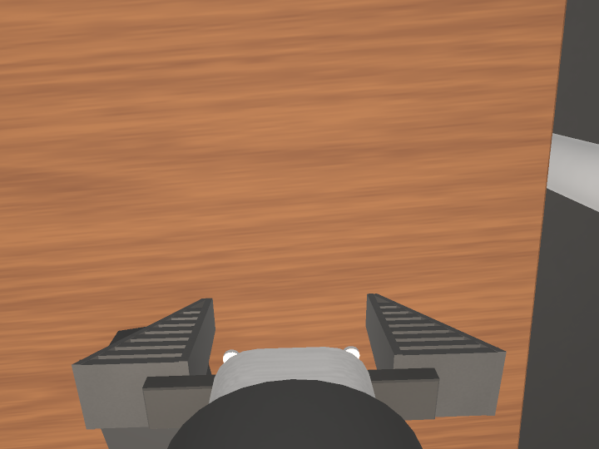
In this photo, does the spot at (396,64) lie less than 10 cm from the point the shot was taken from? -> no
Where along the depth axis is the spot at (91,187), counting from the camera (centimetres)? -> That's 27.1 cm.
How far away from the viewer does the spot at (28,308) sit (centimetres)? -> That's 29.7 cm.
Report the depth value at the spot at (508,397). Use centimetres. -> About 33.4 cm.
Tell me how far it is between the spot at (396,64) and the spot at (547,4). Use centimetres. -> roughly 8.8 cm
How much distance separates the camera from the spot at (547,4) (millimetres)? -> 244 mm.
